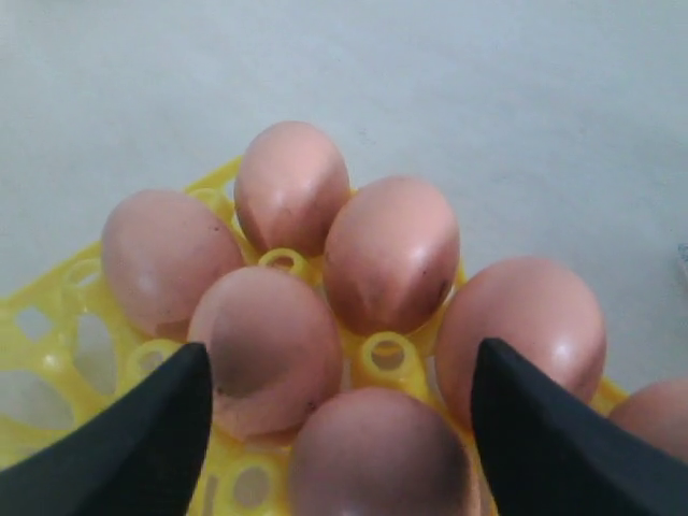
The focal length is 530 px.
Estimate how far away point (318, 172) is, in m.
0.185
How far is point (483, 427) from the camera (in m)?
0.108
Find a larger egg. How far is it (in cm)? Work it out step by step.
Position in the image: (529, 301)
Edge pixels: (435, 354), (603, 318)
Size in the image = sqrt((603 - 435)^2 + (354 - 318)^2) = 172 px
Physical size ≈ 4.3 cm
Distance = focal length * physical size / size in the image = 530 * 4.3 / 172 = 13.2 cm
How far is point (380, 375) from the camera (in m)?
0.144
